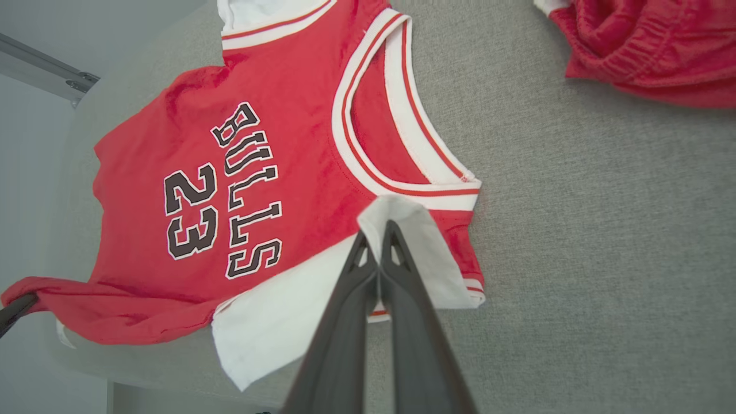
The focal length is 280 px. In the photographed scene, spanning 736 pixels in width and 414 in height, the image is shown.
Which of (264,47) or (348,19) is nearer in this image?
(348,19)

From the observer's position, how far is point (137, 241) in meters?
0.31

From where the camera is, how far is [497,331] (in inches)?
6.90

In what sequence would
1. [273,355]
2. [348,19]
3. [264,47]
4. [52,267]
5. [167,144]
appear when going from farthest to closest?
[52,267] > [167,144] > [264,47] > [348,19] > [273,355]

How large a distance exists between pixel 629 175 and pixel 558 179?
0.117ft

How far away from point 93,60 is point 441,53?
1178 millimetres

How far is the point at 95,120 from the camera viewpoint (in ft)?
1.40

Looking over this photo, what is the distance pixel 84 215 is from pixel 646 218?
59.6cm

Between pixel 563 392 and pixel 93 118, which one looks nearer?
pixel 563 392

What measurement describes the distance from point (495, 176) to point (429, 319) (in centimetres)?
14.4

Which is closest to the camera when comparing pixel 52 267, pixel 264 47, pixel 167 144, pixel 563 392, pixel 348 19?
pixel 563 392

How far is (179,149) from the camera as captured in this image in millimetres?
306

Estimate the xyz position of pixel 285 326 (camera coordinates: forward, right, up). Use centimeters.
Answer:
(14.0, -4.0, -6.0)

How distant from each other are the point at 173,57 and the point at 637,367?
53.8 centimetres

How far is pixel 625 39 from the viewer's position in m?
0.13

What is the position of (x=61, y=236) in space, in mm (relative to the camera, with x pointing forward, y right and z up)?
(410, -462, -46)

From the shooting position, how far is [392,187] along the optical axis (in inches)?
7.72

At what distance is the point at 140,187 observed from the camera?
32.1cm

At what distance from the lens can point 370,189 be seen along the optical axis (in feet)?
0.67

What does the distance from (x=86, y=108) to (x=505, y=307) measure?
0.67 metres

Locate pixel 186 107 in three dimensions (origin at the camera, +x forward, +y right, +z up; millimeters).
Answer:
(292, -187, 103)

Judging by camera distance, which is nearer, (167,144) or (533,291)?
(533,291)

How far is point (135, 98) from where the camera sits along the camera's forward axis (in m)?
0.38
